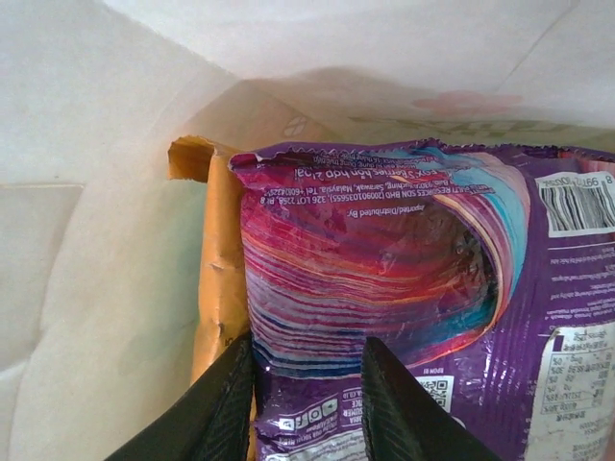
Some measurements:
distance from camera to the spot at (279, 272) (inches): 3.8
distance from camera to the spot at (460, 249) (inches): 4.3
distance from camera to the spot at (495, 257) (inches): 4.3
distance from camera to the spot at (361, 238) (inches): 3.9
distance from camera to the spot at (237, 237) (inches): 3.9
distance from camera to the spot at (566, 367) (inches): 4.5
